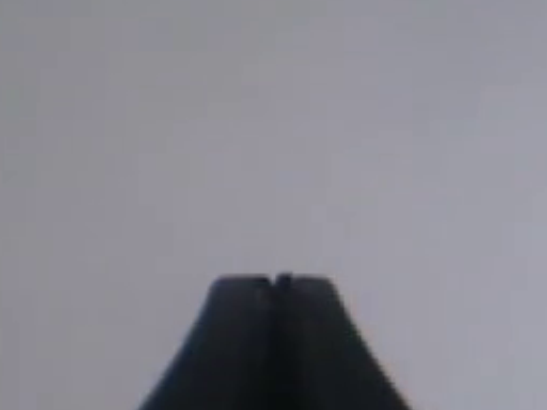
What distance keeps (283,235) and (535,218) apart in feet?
0.488

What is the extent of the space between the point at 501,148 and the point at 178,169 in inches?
7.41

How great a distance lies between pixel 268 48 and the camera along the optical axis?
58.9 cm

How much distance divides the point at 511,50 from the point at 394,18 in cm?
6.9

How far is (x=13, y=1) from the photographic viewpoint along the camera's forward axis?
0.584 metres

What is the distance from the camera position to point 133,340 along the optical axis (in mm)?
664

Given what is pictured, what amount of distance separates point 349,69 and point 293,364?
0.506 m

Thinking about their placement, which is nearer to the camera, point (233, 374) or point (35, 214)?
point (233, 374)

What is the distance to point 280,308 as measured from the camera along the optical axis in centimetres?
10.7

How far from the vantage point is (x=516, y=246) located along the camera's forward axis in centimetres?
63.1

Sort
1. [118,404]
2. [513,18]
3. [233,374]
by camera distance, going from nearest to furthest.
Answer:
1. [233,374]
2. [513,18]
3. [118,404]

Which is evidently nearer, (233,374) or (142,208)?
(233,374)

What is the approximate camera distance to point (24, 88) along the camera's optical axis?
60.3 cm

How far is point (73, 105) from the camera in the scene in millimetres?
607

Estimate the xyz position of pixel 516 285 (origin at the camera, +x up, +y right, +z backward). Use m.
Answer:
(-0.047, 0.145, -0.640)

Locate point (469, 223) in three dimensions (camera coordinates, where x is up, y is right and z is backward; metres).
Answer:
(-0.010, 0.115, -0.626)

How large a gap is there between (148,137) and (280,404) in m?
0.526

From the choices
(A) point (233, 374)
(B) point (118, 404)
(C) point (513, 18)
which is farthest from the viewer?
(B) point (118, 404)

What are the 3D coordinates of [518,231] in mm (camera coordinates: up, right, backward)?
(-15, 144, -628)

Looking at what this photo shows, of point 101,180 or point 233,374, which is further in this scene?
point 101,180

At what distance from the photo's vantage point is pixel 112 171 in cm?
62.2

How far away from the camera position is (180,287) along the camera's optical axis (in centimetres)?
65.0

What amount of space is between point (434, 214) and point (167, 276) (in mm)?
165
